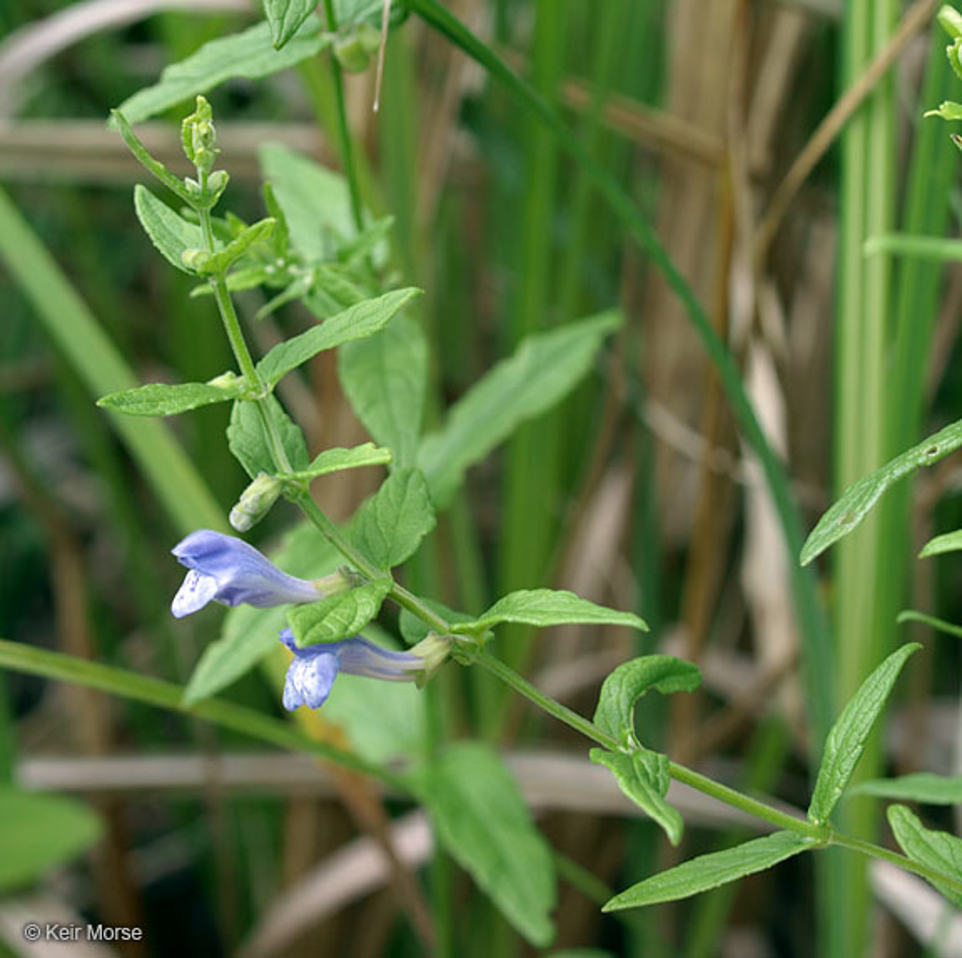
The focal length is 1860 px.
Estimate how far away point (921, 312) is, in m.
0.35
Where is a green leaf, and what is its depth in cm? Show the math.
Position in the image: (224, 67)
Endpoints: (119, 107), (321, 30)
Span in the image = sqrt((321 - 119)^2 + (107 - 30)^2) = 216 px
True span: about 3.7 cm
Depth = focal length * true span / span in the image = 1860 * 3.7 / 216 = 31.9 cm
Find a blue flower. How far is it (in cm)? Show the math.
Position in the image: (232, 576)
Endpoints: (177, 559), (323, 594)
Span in the image = sqrt((323 - 177)^2 + (594 - 559)^2) = 150 px
True span: about 2.0 cm
Depth = focal length * true span / span in the image = 1860 * 2.0 / 150 = 24.8 cm
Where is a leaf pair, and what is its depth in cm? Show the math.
Position in the image: (819, 808)
Endpoints: (605, 908), (916, 648)
Span in the image = sqrt((916 - 605)^2 + (908 - 648)^2) = 405 px
True span: about 5.4 cm
Depth = focal length * true span / span in the image = 1860 * 5.4 / 405 = 24.8 cm
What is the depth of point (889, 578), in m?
0.37
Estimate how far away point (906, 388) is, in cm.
35.4
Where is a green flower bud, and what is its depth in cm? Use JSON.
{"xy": [201, 137], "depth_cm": 24.2}
